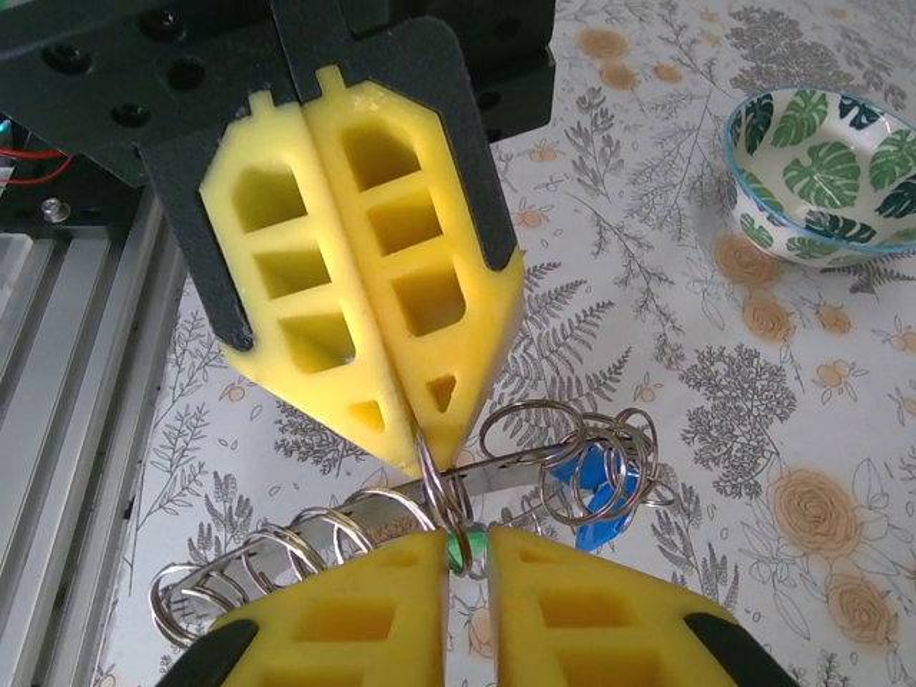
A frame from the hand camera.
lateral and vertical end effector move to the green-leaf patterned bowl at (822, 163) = Right 0.22 m, then up 0.03 m.
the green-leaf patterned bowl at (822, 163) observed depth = 0.34 m.
